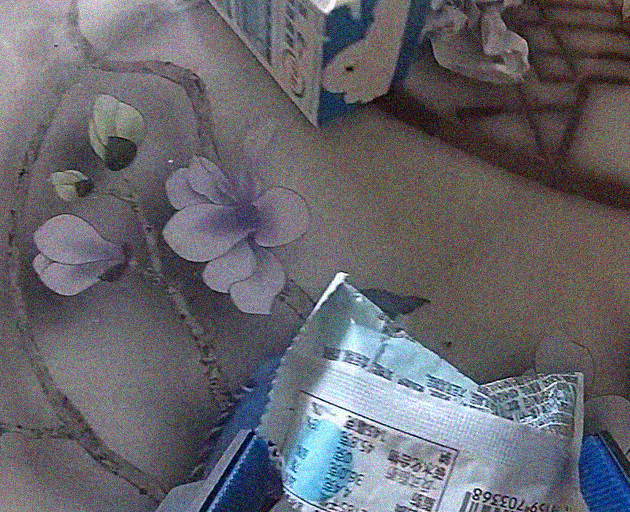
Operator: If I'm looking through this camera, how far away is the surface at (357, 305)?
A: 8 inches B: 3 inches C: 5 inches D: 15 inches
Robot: C
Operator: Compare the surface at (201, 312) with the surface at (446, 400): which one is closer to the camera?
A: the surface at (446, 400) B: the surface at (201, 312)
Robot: A
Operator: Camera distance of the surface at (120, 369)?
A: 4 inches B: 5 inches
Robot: B
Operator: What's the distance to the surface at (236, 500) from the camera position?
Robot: 4 inches
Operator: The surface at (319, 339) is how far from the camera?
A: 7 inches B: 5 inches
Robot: B
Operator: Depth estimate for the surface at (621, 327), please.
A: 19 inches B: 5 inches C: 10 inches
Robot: B
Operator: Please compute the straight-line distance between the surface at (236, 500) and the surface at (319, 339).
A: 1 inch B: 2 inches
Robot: B
